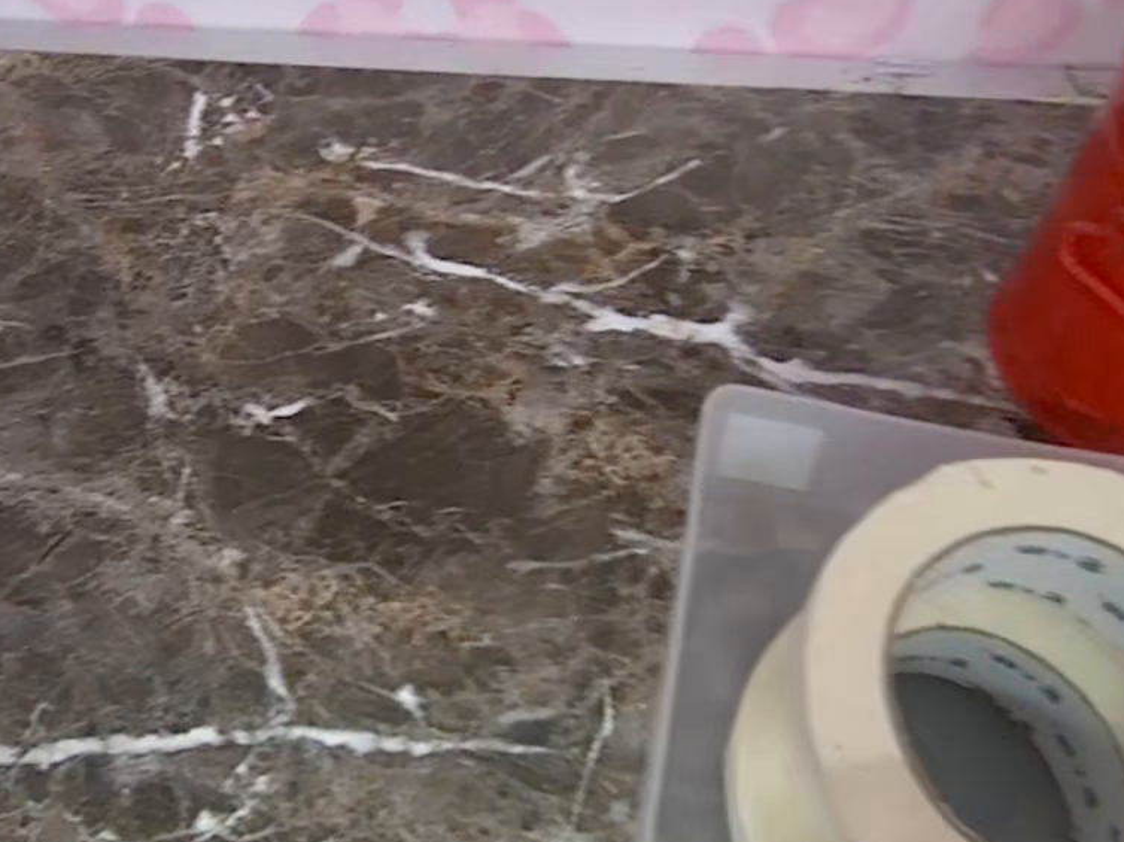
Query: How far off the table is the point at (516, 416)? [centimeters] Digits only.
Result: 0.0
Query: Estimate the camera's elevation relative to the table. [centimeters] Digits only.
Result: 32.1
